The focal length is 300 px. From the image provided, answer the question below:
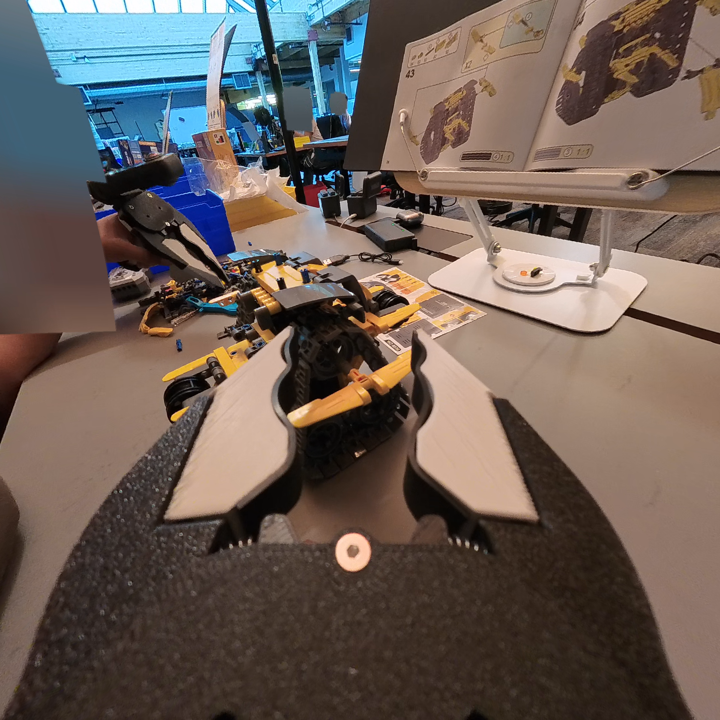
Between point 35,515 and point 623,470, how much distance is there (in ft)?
1.373

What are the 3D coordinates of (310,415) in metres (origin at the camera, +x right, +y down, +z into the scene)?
(-0.025, 0.028, 0.152)

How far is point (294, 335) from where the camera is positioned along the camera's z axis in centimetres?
12.7

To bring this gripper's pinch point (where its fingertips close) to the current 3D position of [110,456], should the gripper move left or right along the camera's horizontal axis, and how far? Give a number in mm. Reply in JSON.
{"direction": "left", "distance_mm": 215}

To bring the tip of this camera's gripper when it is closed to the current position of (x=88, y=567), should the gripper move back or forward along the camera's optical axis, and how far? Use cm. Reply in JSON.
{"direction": "back", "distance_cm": 9.9}

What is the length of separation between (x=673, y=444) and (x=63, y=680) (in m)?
0.305

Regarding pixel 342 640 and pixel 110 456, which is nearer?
pixel 342 640

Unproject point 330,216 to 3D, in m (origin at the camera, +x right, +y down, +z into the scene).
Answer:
(-0.078, -0.377, 0.793)

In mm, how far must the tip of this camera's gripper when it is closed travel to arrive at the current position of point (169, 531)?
112

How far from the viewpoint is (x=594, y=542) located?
0.057 m

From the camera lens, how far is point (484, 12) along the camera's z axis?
0.902ft

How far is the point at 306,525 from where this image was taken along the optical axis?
196mm

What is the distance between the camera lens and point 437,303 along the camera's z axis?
39.3cm

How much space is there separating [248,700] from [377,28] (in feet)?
1.844

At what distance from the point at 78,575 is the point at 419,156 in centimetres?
41.8

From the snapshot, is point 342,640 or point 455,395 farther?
point 455,395

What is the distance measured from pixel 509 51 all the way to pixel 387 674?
1.307ft

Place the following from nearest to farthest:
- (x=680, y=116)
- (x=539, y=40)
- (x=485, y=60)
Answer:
(x=680, y=116)
(x=539, y=40)
(x=485, y=60)

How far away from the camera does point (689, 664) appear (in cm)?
13.1

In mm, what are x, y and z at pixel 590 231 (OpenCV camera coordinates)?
(1777, -995, 2334)

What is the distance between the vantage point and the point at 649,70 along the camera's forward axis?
20.1cm

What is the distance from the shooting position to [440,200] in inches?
77.43

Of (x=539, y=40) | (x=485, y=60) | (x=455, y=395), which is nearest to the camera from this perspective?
(x=455, y=395)

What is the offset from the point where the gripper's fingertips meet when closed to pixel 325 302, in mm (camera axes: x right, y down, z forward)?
(-22, -22, 39)

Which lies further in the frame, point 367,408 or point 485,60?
point 485,60

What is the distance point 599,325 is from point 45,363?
0.663 meters

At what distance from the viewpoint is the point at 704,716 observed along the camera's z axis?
0.392 feet
